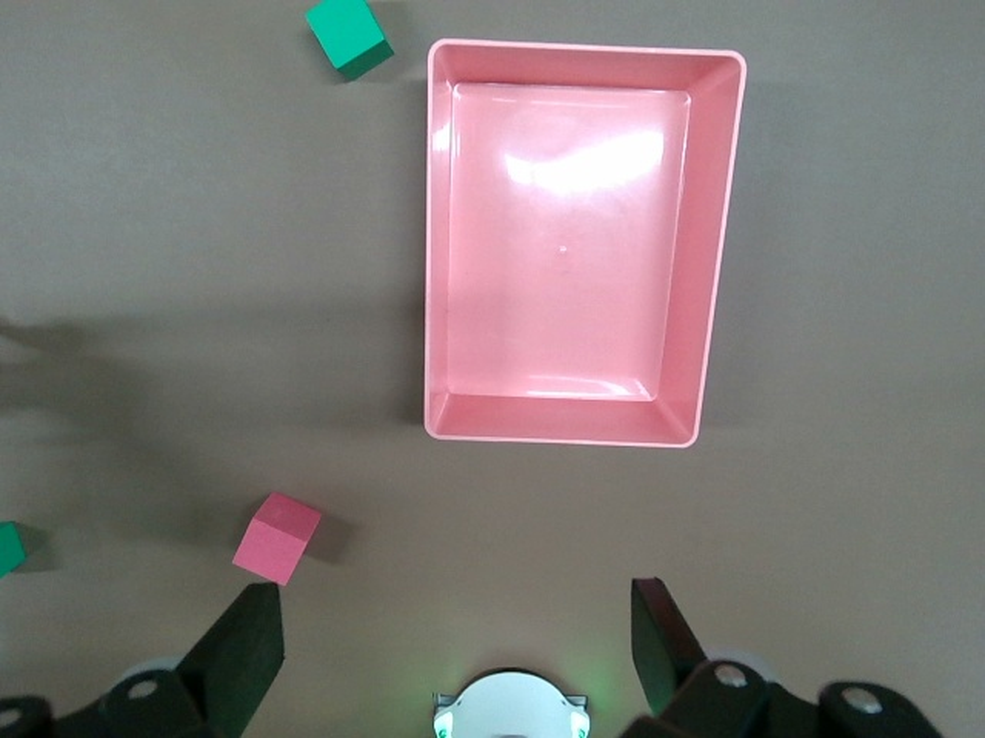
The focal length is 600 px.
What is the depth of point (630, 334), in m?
0.60
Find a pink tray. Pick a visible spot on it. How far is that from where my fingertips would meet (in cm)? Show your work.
Where the fingertips would meet: pixel (456, 588), depth ≈ 16.4 cm
Pink tray: pixel (708, 248), depth ≈ 50.1 cm
Ahead = object depth - fingertip depth = 50.1 - 16.4 = 33.7 cm
Right of the fingertips ≈ 19.0 cm
Down from the fingertips ≈ -16.4 cm
Distance = √(ahead² + right² + down²) = √(33.7² + 19.0² + (-16.4)²) = 42.0 cm
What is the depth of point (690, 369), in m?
0.54
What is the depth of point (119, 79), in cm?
54.4
